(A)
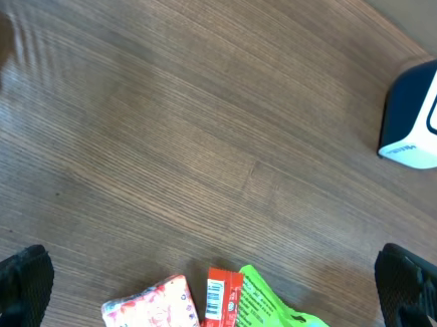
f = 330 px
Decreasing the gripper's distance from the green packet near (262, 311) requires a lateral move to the right.
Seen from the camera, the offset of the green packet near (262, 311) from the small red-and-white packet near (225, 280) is 3.6 centimeters right, 3.4 centimeters down and 1.0 centimeters forward.
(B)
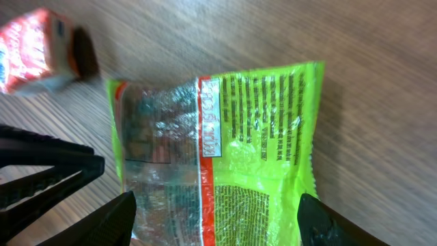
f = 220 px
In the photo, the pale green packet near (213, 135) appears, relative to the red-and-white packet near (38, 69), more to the right.
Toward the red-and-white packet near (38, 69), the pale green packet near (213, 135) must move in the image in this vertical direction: up.
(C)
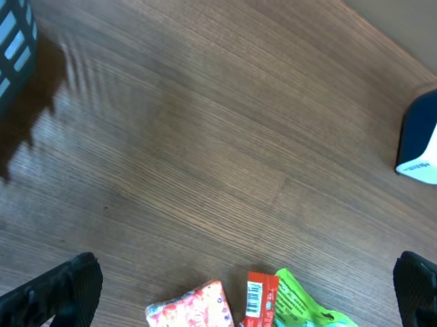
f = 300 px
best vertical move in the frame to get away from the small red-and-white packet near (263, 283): up
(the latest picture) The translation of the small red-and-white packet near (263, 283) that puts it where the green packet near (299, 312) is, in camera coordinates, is 4.0 centimeters right, 3.8 centimeters down and 1.1 centimeters forward.
